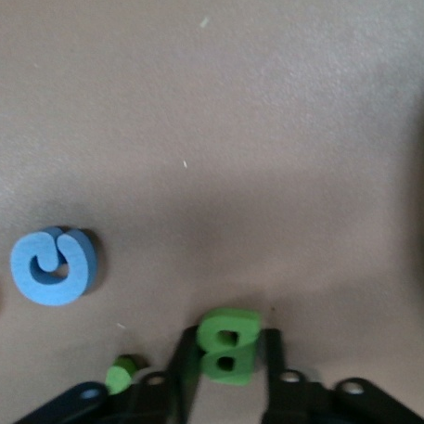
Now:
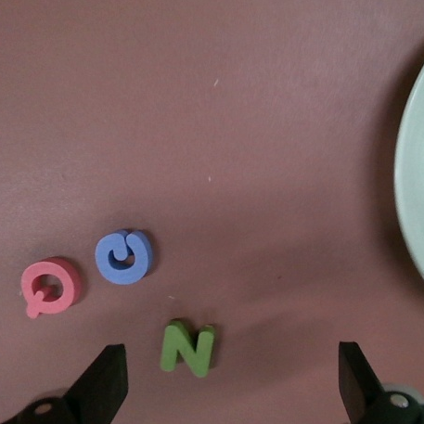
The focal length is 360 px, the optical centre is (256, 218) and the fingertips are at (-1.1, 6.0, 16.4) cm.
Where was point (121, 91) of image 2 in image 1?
[63, 22]
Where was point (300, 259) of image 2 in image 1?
[304, 286]
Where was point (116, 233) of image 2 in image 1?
[43, 232]
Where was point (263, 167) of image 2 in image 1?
[262, 153]
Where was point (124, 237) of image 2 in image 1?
[55, 239]
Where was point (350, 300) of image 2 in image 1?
[369, 349]
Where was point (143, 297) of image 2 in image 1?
[79, 324]
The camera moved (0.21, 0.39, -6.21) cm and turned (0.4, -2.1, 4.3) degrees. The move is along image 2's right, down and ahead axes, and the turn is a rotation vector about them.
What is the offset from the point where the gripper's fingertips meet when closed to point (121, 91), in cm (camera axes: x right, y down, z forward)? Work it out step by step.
Same point in image 1: (63, 22)
Lens distortion: small
With the camera's turn undone = (63, 22) rotated by (-0.4, 2.1, -4.3) degrees = (67, 43)
Disparity in x = 67 − 121 = -54 px
Pixels from centre = 67 − 256 = -189 px
Depth = (focal length × move right − pixels from centre × move ahead) / disparity = (360 × 0.21 − (-189) × (-6.21)) / (-54) = (75.6 − 1173.69) / (-54) = -1098.09 / (-54) = 20.3 cm
Right of the camera = (x − centre x) × depth / focal length = (121 − 256) × 20.3 / 360 = -7.6 cm
Down from the camera = (y − centre y) × depth / focal length = (91 − 218) × 20.3 / 360 = -7.2 cm
From the fingertips = (right, down, depth) − fingertips = (-7.6, -7.2, 20.3) − (-1.1, 6.0, 16.4) = (-6.5, -13.2, 3.9) cm
Between the fingers? no
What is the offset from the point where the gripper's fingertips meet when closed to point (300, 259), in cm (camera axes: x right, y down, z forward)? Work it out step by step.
Same point in image 1: (304, 286)
Lens distortion: small
With the camera's turn undone = (304, 286) rotated by (-0.4, 2.1, -4.3) degrees = (323, 285)
Disparity in y = 285 − 259 = 26 px
Pixels from centre = 285 − 218 = 67 px
Depth = (focal length × move down − pixels from centre × move ahead) / disparity = (360 × 0.39 − 67 × (-6.21)) / 26 = (140.4 − (-416.07)) / 26 = 556.47 / 26 = 21.4 cm
Right of the camera = (x − centre x) × depth / focal length = (300 − 256) × 21.4 / 360 = 2.6 cm
Down from the camera = (y − centre y) × depth / focal length = (259 − 218) × 21.4 / 360 = 2.4 cm
From the fingertips = (right, down, depth) − fingertips = (2.6, 2.4, 21.4) − (-1.1, 6.0, 16.4) = (3.7, -3.6, 5.0) cm
Between the fingers? no
